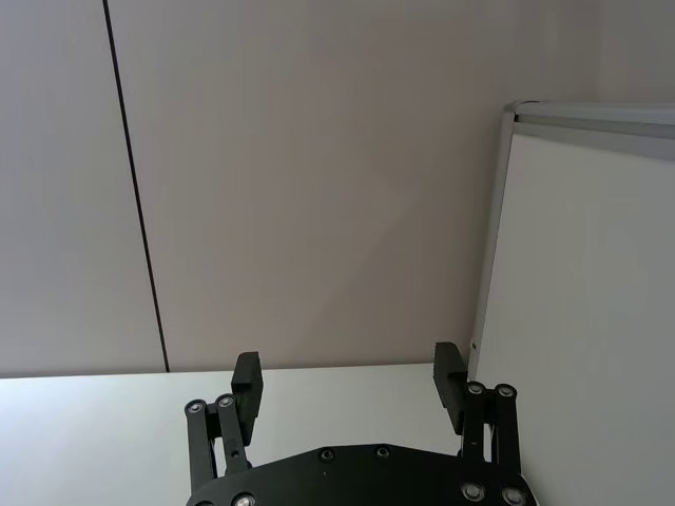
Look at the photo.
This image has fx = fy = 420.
### What is the distance between the camera and the spot at pixel (382, 141)?
[a] 19 inches
[b] 10 inches
a

### Are the camera and the spot at pixel (77, 288) separated by more than 10 inches?
[a] No
[b] Yes
b

### does the spot at pixel (566, 214) sit closer to the lens than the spot at pixel (184, 217) does
[a] No
[b] Yes
b

### Which of the spot at pixel (627, 229) and the spot at pixel (540, 170) is at the front, depth-wise?
[a] the spot at pixel (540, 170)
[b] the spot at pixel (627, 229)
b

### How far is the spot at pixel (558, 427) from the spot at pixel (77, 288)?
[a] 5 inches
[b] 23 inches
[c] 49 inches
[d] 11 inches
b

### camera to the spot at pixel (558, 427) distance pls
[a] 7 inches
[b] 15 inches
b

### In the actual world, the spot at pixel (627, 229) is how far from the spot at pixel (566, 214)?
[a] 2 inches
[b] 1 inch
[c] 4 inches
[d] 3 inches
d

